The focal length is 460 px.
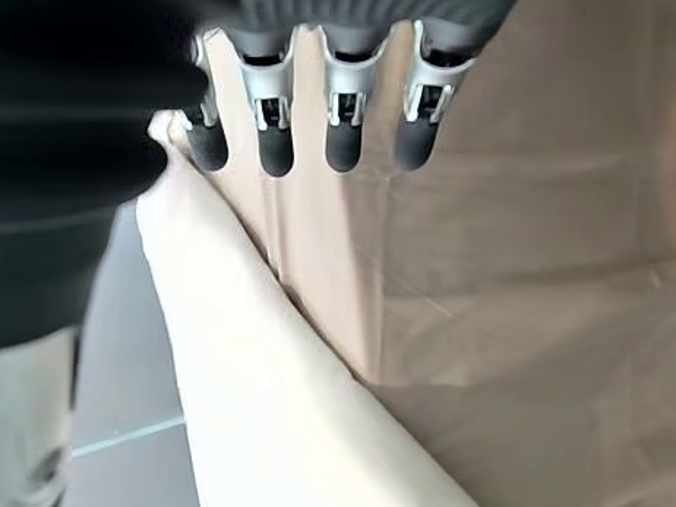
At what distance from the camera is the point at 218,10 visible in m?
0.063

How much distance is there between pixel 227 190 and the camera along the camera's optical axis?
1.743 feet

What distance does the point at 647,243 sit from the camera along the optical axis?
42.8 cm

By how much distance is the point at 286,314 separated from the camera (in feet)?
1.326

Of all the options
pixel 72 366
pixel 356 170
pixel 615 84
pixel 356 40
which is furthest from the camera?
pixel 615 84

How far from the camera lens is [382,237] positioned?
0.354 meters

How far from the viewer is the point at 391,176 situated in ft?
1.161

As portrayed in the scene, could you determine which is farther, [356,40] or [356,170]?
[356,170]

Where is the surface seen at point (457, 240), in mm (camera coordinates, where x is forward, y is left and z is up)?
(367, -90, 10)

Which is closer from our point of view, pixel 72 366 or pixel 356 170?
pixel 72 366

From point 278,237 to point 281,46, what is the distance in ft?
1.052

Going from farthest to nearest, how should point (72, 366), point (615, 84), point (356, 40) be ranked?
point (615, 84), point (356, 40), point (72, 366)

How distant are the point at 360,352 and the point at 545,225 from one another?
179 millimetres

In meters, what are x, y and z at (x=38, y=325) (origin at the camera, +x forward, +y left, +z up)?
(0.060, 0.042, -0.010)

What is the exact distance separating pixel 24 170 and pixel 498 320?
372 millimetres

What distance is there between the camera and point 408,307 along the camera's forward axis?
359 millimetres

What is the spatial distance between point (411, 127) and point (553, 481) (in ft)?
1.201

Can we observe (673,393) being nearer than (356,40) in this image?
No

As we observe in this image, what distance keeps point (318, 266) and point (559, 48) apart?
25.7 centimetres

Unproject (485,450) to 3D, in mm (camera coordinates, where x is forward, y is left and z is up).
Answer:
(380, -113, -154)

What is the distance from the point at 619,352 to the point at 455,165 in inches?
8.51

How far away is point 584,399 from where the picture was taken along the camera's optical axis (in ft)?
1.346

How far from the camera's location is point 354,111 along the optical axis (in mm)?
158
